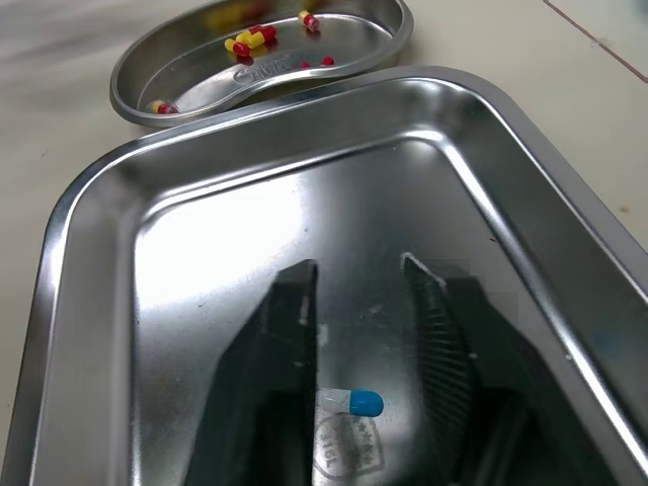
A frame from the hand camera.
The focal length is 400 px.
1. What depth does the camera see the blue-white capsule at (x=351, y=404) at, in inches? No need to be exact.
~5 in
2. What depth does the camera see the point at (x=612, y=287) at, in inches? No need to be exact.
~5 in
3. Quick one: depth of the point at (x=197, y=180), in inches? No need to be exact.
~8 in
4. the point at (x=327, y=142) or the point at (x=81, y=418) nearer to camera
the point at (x=81, y=418)
